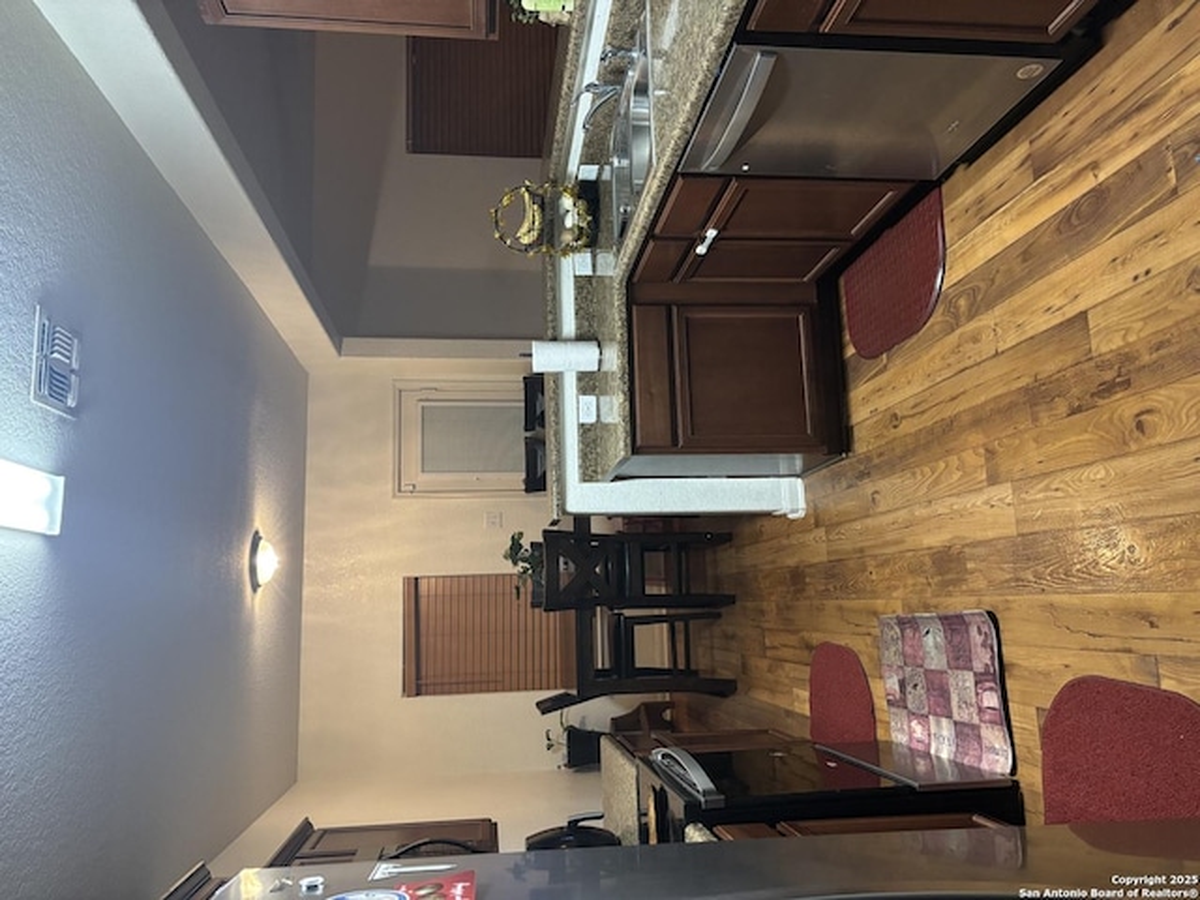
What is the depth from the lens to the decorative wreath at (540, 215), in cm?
318.2
